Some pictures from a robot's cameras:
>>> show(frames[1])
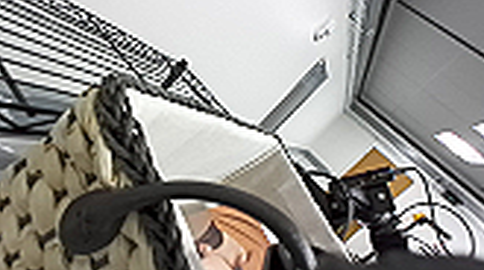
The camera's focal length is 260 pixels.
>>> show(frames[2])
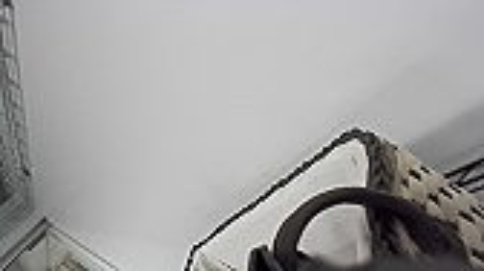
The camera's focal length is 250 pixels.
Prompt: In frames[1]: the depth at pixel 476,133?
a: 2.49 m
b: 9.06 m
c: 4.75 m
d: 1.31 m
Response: a

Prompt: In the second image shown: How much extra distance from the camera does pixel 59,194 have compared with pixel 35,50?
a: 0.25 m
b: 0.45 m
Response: b

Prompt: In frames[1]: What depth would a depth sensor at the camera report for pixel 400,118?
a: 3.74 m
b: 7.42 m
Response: a

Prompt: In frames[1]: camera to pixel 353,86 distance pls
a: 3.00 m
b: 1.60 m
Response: a

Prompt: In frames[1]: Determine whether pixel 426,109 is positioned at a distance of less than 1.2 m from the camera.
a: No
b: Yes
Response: a

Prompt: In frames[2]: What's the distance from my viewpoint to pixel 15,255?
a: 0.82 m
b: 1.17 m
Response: b

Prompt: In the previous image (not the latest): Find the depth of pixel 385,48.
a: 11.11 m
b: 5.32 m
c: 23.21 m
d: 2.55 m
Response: d

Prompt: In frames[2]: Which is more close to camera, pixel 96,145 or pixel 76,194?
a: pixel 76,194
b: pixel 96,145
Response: b

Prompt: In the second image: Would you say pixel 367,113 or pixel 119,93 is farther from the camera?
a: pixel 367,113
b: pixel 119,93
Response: b

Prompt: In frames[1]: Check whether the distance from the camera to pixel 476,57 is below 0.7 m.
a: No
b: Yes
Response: a

